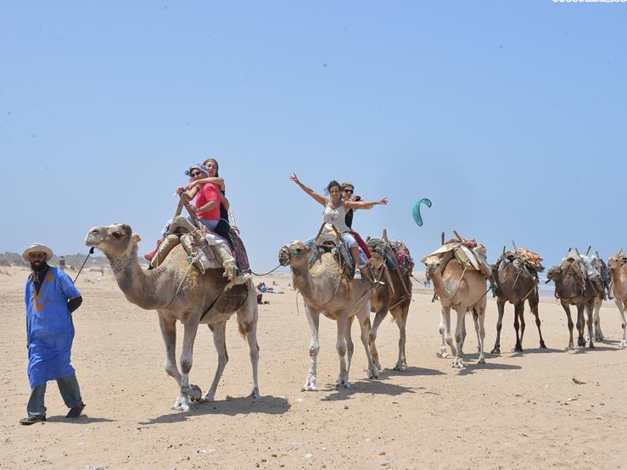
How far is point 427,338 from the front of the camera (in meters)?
20.4

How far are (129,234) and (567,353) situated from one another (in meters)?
12.3

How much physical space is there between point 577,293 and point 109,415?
1308 cm

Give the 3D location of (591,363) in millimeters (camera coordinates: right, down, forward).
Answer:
(5800, 2680, 14822)

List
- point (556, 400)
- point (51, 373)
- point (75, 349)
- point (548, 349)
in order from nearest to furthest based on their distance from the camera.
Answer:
point (51, 373)
point (556, 400)
point (75, 349)
point (548, 349)

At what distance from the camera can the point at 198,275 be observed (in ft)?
32.1

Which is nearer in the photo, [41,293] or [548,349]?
[41,293]

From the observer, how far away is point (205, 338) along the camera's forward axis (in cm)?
1852

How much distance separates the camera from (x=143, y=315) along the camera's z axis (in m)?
23.0

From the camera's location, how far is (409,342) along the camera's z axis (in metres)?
19.4

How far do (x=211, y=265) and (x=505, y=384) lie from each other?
18.5ft

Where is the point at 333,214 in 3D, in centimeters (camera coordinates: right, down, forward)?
(34, -34, 1171)

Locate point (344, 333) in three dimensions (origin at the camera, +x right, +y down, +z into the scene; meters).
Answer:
(0.51, 1.62, 11.58)

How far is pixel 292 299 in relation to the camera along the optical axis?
3424 centimetres

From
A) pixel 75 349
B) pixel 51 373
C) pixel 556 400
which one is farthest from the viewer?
pixel 75 349

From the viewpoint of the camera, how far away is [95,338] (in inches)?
686

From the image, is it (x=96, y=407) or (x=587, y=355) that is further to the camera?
(x=587, y=355)

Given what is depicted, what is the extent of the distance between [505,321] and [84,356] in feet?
57.0

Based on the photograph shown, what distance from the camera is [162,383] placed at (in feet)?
39.7

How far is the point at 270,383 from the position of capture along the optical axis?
1217cm

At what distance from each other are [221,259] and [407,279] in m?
5.79

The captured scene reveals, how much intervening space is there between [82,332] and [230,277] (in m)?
9.72

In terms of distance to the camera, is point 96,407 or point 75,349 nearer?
point 96,407
